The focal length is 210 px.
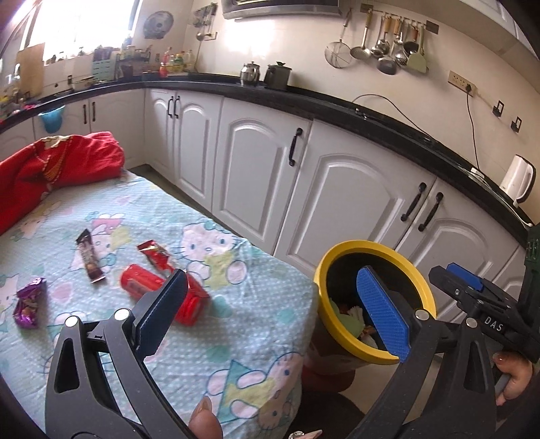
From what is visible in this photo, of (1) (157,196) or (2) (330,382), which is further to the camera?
(2) (330,382)

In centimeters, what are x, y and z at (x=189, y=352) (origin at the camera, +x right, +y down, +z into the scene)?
(-7.5, 12.8, 15.3)

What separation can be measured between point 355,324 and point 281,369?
33.4 centimetres

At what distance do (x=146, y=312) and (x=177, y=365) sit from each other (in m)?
0.122

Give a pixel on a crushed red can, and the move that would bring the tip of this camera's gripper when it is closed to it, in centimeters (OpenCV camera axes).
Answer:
(145, 282), offset (-12.4, 3.2, 4.3)

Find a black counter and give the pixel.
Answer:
[371,115]

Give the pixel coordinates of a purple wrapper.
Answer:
(29, 302)

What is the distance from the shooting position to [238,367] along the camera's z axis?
153 mm

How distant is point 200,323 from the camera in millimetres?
182

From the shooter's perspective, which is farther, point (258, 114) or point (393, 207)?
point (258, 114)

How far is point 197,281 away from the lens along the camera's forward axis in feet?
0.685

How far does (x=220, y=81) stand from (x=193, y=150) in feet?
1.369

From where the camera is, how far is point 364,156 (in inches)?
20.16

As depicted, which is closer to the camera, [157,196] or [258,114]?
[157,196]

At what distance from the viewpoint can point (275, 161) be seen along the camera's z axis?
0.696 m

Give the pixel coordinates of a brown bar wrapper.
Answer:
(89,257)

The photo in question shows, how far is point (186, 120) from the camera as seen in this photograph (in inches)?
35.55

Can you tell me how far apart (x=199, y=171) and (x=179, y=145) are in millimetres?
218

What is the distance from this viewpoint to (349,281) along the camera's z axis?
0.452 meters

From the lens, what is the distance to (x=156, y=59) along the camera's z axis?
1225 mm

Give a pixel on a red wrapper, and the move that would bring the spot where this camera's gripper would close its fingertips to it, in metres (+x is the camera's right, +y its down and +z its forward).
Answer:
[155, 252], offset (-0.136, 0.009, 0.089)

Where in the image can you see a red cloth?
(51, 165)

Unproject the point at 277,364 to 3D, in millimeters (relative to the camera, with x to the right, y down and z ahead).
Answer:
(8, 144, 163)
